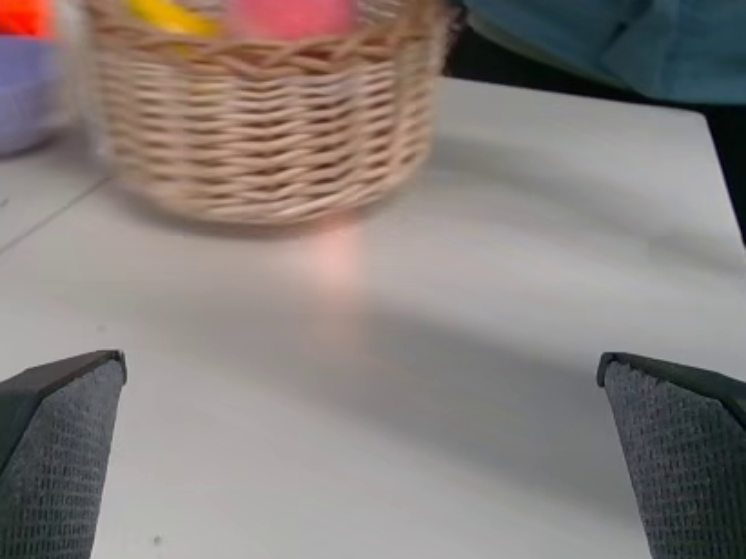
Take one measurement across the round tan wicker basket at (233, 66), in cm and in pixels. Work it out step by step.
Real size ≈ 18.5 cm
Endpoints: (84, 45), (433, 95)
Apparent size = sqrt((433 - 84)^2 + (95 - 45)^2) = 353 px
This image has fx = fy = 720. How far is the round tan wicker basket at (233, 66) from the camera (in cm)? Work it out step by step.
Depth = focal length * real size / apparent size = 720 * 18.5 / 353 = 37.7 cm
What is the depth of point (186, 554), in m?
0.225
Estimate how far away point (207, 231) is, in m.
0.401
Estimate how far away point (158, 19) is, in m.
0.380
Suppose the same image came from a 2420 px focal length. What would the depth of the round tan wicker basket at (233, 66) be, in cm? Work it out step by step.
Depth = focal length * real size / apparent size = 2420 * 18.5 / 353 = 126.8 cm
